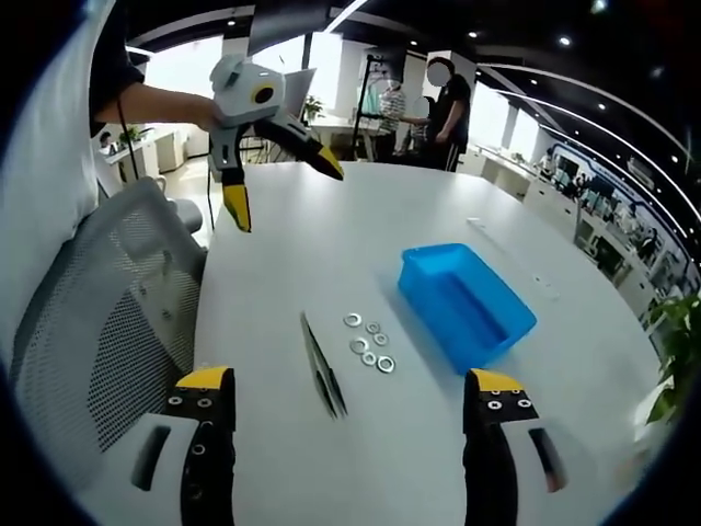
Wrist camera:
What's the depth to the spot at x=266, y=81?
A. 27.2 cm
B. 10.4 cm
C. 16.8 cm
C.

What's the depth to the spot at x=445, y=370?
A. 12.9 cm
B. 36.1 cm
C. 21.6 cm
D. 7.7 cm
C.

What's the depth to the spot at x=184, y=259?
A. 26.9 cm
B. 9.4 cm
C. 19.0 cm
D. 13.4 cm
A.

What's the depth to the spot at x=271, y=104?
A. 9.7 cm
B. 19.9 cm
B.

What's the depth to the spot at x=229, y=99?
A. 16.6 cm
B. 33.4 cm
A.

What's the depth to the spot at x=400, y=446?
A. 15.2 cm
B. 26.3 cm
A.

